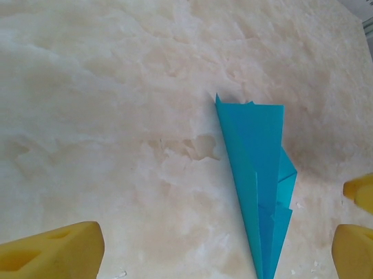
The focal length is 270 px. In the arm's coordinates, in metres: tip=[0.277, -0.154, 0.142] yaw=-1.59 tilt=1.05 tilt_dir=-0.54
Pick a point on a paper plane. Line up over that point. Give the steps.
Paper plane: at (261, 178)
Where the gripper would land: (94, 242)
Error right in the picture ≈ 0.121 m
Error up in the picture ≈ 0.057 m
Picture right, in the arm's axes = (cos(yaw), sin(yaw)) = (cos(-1.59), sin(-1.59)) = (-0.019, -1.000)
Picture up, in the arm's axes = (-sin(yaw), cos(yaw)) = (1.000, -0.019)
Move = error right × picture right + error up × picture up = 0.121 × (-0.019, -1.000) + 0.057 × (1.000, -0.019) = (0.055, -0.122) m
Target = tip + move = (0.277, -0.154) + (0.055, -0.122) = (0.332, -0.276) m
Length of the move = √(0.055² + (-0.122)²) = 0.134 m
Lined up before moving (within 0.02 m)? 0.134 ≥ 0.02, so no
